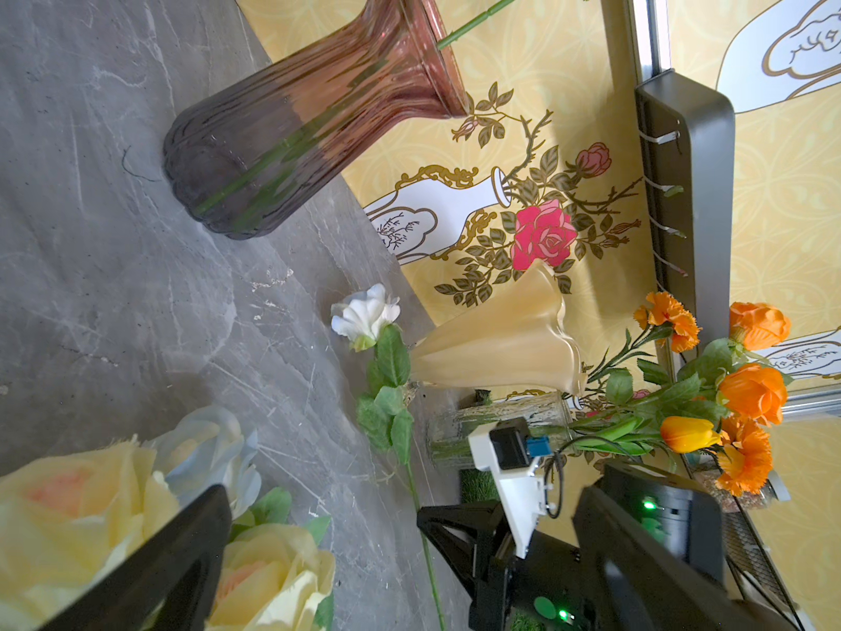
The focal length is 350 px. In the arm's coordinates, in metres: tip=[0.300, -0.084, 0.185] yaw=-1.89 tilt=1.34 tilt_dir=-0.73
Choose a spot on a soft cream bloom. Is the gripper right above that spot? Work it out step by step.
Soft cream bloom: at (364, 312)
Spot straight below the gripper: (75, 541)
Error right in the picture ≈ 0.153 m
Error up in the picture ≈ 0.202 m
Picture right, in the arm's axes = (cos(yaw), sin(yaw)) = (cos(-1.89), sin(-1.89)) = (-0.314, -0.949)
Picture up, in the arm's axes = (-sin(yaw), cos(yaw)) = (0.949, -0.314)
Move = error right * picture right + error up * picture up = 0.153 * (-0.314, -0.949) + 0.202 * (0.949, -0.314) = (0.144, -0.209) m
Target = tip + move = (0.300, -0.084) + (0.144, -0.209) = (0.444, -0.293) m
Length of the move = sqrt(0.144^2 + (-0.209)^2) = 0.254 m
Lined up (within 0.02 m)? 0.254 >= 0.02, so no
